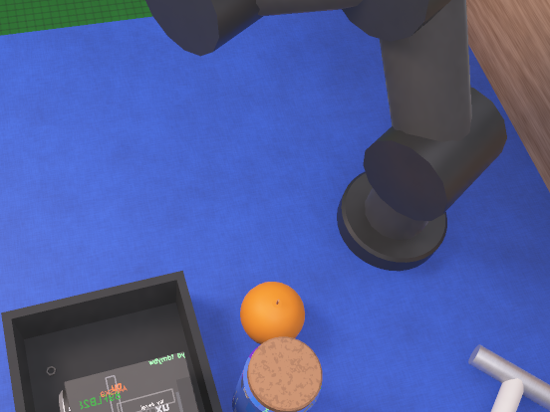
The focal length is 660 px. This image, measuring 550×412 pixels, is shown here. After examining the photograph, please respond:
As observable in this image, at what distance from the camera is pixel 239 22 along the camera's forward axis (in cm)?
60.2

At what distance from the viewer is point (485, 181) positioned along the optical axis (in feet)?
3.159

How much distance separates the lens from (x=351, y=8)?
62.0 cm

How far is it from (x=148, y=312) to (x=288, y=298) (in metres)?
0.172

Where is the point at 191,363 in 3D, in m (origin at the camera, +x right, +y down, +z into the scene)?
(-0.097, 0.185, 0.770)

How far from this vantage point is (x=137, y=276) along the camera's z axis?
815 millimetres

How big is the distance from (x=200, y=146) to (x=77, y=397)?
418 millimetres

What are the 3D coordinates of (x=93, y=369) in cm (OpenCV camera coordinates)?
(-20.8, 18.8, 74.9)

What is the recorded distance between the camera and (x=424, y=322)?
84.3 centimetres

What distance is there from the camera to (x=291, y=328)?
2.466ft

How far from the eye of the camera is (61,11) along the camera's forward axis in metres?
1.862

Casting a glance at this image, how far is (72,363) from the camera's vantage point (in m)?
0.748

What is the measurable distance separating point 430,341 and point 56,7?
59.39 inches

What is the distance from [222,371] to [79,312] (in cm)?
17.9

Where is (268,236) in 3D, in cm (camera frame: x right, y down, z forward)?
(-0.9, 4.0, 86.9)

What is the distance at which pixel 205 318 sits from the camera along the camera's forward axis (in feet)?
2.630
